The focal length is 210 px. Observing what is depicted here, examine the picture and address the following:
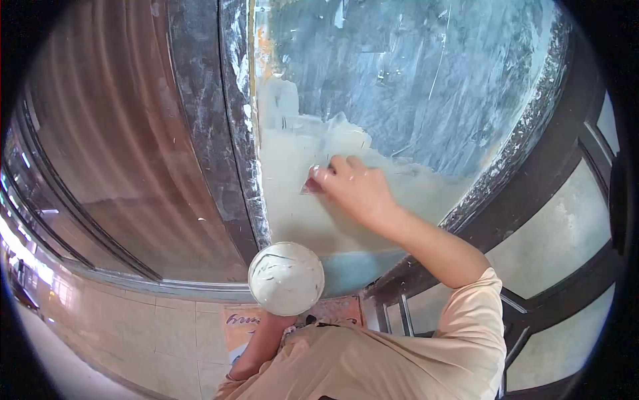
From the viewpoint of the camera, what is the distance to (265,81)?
224 millimetres

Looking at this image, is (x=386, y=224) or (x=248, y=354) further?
(x=248, y=354)

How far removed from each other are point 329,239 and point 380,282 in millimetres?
720

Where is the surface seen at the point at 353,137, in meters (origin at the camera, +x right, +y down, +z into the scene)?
(0.068, -0.107, 0.318)

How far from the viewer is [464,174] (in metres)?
0.423

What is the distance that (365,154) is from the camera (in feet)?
1.139

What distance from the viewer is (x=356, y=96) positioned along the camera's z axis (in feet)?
0.845

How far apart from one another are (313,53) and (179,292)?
1469mm

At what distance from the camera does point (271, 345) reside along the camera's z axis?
1.170 feet

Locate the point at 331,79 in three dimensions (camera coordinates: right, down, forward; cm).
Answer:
(2.6, -16.3, 23.4)

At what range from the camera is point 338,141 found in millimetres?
320

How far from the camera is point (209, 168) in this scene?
1.120 feet

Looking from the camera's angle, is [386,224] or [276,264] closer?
[386,224]

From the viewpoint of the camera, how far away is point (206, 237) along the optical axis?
40.16 inches

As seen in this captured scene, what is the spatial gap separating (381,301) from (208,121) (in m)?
1.377

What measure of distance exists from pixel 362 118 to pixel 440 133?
0.555 ft

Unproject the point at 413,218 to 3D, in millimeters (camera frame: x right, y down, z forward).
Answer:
(154, 23, 282)

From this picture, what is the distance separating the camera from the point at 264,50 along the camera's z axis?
0.190 meters

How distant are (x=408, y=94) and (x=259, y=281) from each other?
429 millimetres

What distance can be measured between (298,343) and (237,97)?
446mm
